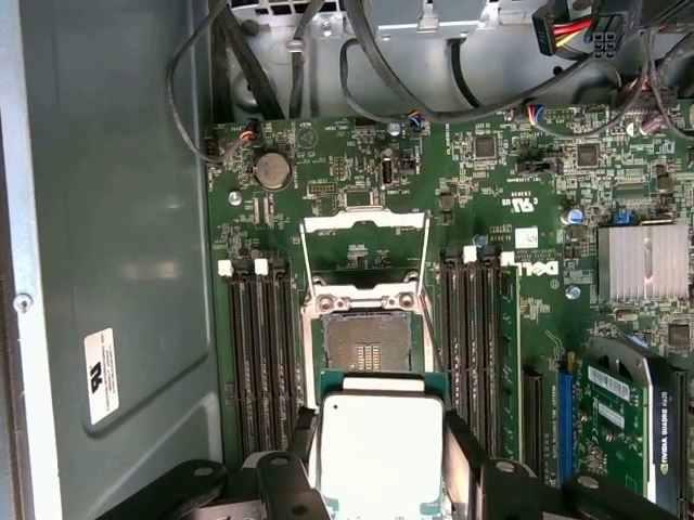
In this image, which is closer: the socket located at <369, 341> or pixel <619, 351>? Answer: pixel <619, 351>
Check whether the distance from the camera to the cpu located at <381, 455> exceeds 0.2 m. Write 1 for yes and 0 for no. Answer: 0
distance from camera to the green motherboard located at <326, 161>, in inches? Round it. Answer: 10
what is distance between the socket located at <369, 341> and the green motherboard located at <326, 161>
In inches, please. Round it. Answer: 4
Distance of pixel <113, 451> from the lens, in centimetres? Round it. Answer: 15
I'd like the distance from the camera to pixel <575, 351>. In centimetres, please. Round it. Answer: 25
